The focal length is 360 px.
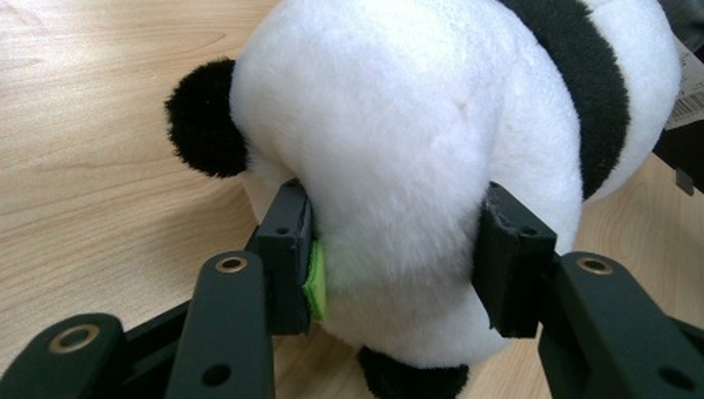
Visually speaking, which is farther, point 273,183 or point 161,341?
point 273,183

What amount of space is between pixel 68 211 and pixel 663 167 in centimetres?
55.4

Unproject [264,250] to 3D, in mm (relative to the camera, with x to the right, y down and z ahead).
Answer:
(-18, 11, 74)

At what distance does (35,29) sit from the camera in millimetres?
168

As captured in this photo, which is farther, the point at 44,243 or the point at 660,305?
the point at 660,305

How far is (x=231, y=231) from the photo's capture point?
15.0cm

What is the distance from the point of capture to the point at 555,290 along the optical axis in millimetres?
68

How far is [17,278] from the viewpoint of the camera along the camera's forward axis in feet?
0.36

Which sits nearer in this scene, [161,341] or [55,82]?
[161,341]

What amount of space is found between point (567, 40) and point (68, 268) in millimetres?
182

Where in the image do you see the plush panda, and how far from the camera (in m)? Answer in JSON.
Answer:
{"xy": [432, 125], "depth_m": 0.092}

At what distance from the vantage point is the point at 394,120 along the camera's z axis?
9.3 cm

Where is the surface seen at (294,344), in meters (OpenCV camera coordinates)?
(-0.021, 0.054, 0.134)

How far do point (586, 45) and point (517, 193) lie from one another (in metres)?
0.07

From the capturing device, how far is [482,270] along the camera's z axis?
0.08 metres

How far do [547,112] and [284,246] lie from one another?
0.299 feet

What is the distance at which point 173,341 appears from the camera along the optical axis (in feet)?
0.23

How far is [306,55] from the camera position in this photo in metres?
0.10
